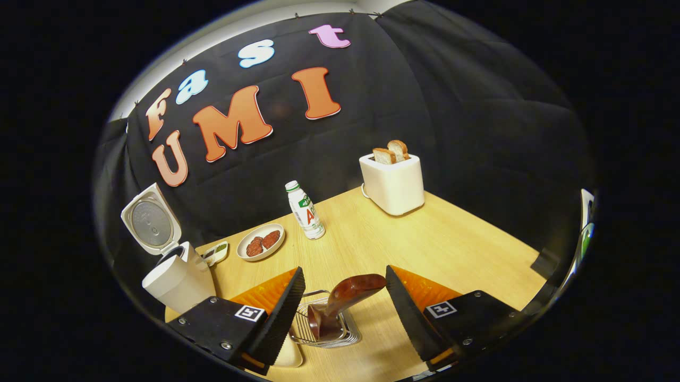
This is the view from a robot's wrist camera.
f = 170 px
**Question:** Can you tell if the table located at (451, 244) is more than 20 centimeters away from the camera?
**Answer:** Yes.

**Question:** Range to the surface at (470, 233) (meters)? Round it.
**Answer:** The surface at (470, 233) has a depth from the camera of 0.29 meters.

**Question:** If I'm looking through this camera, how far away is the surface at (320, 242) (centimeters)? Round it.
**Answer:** Looking through the camera, the surface at (320, 242) is about 47 centimeters away.

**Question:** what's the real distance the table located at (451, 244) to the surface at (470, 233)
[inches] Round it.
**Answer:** The segment joining the table located at (451, 244) and the surface at (470, 233) has a length of 2 inches.

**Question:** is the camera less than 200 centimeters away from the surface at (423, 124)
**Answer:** Yes.

